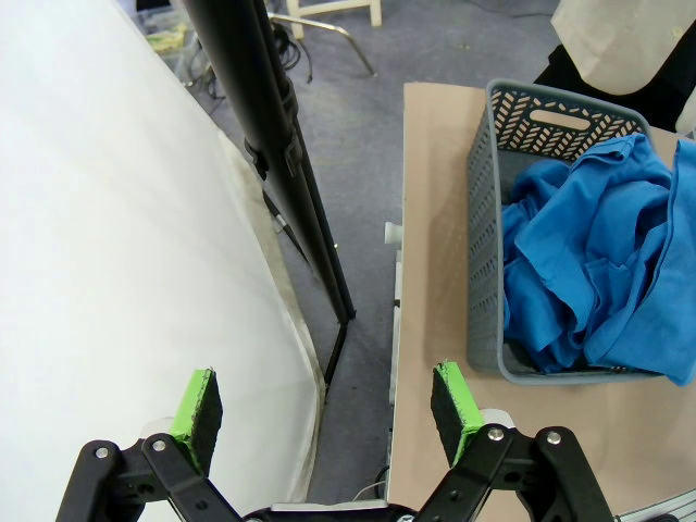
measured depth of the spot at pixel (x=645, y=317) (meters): 0.273
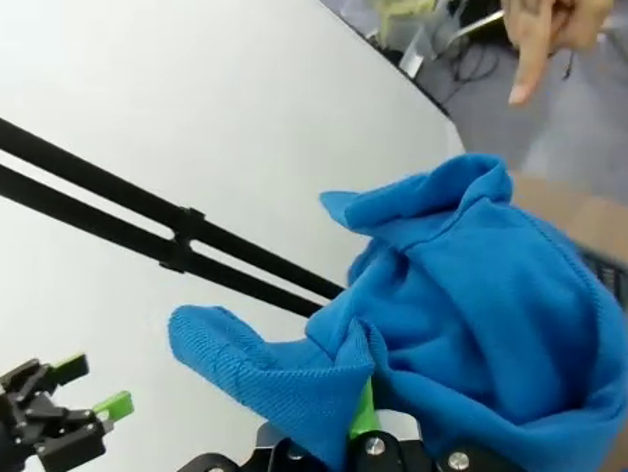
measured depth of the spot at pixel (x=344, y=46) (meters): 1.335
